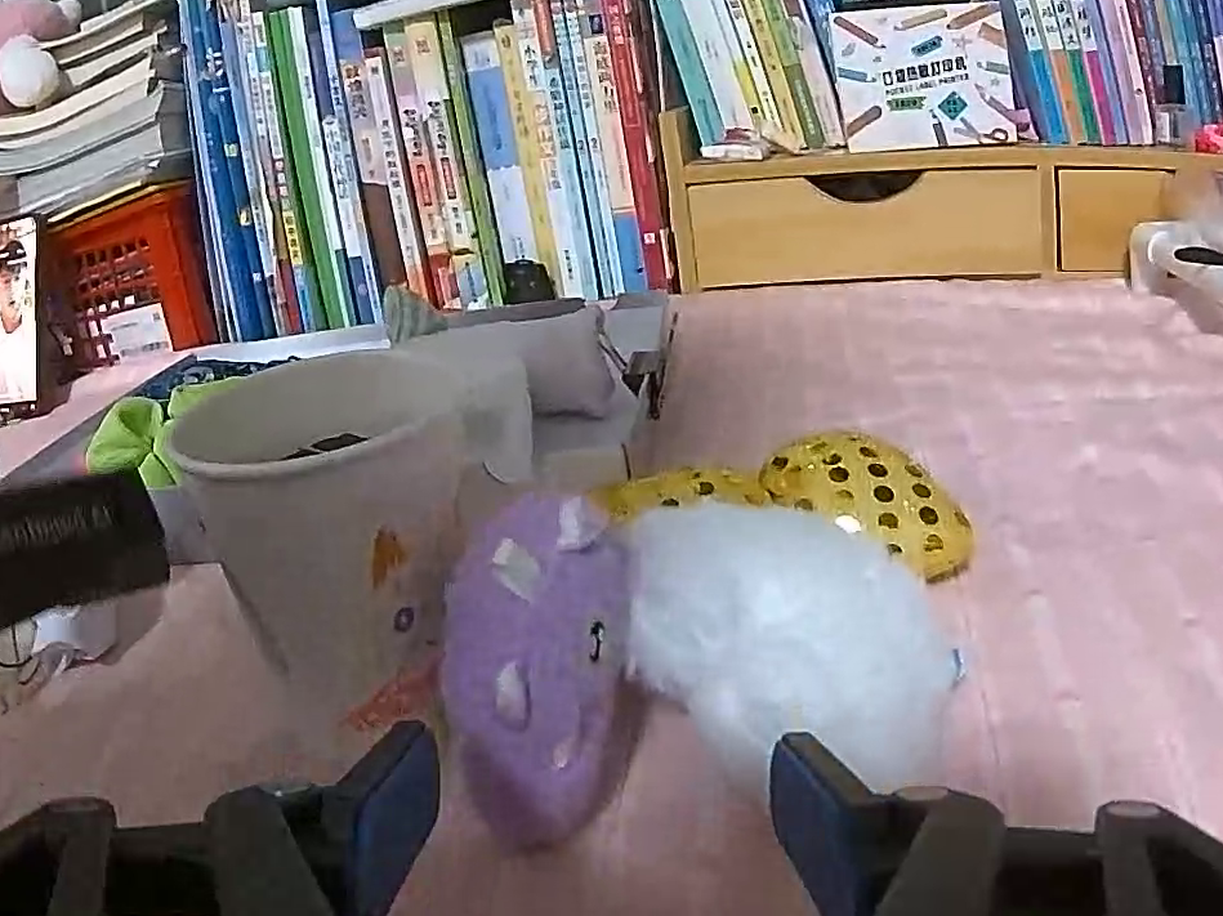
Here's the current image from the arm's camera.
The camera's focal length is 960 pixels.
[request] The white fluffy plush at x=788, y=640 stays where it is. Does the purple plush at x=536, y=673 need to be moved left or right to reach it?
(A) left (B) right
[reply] (B) right
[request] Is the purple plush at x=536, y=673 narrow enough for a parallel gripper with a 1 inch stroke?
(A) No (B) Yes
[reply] (A) No
